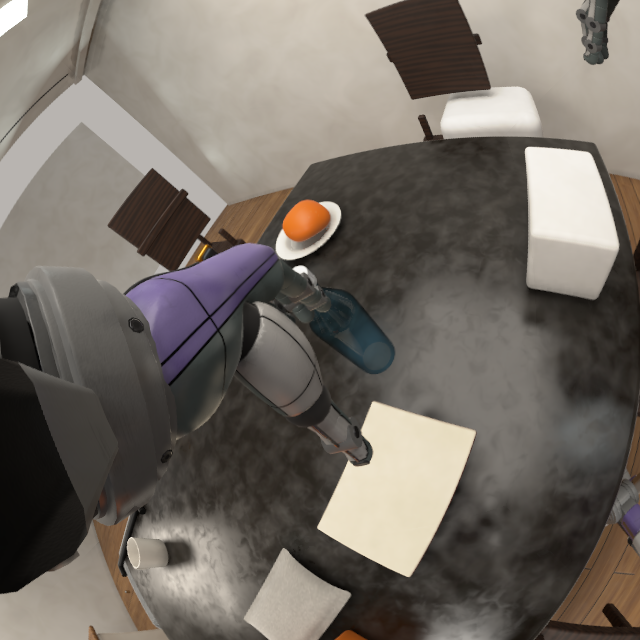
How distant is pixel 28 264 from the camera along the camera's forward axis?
2.54 metres

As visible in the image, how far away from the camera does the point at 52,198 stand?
8.592ft

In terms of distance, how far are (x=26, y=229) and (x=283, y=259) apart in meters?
5.04

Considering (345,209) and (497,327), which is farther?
(345,209)

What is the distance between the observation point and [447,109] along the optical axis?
803mm

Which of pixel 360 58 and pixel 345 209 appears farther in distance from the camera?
pixel 360 58

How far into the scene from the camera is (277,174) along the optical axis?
2639 millimetres

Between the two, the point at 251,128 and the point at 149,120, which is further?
the point at 149,120

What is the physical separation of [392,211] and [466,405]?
45.3 centimetres

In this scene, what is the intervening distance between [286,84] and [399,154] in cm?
160.7

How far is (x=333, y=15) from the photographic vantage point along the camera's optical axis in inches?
35.09

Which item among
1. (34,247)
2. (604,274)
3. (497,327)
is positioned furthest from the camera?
(34,247)

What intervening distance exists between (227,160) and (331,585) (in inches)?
136.03

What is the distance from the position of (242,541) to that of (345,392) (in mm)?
367

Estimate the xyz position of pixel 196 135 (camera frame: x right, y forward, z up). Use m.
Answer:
(-1.387, 2.382, 2.073)

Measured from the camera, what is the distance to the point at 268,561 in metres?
0.35

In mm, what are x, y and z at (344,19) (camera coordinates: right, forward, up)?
(143, 903, 1759)

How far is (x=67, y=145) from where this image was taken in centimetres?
250.6

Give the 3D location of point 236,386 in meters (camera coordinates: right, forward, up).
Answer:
(-0.192, 0.599, -0.153)

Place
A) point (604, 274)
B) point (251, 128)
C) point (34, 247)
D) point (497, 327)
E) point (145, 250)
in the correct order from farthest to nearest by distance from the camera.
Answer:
point (34, 247) → point (251, 128) → point (145, 250) → point (497, 327) → point (604, 274)

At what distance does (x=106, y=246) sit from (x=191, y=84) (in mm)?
3269

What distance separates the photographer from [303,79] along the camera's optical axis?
4.733ft

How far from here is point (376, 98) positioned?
1.41m
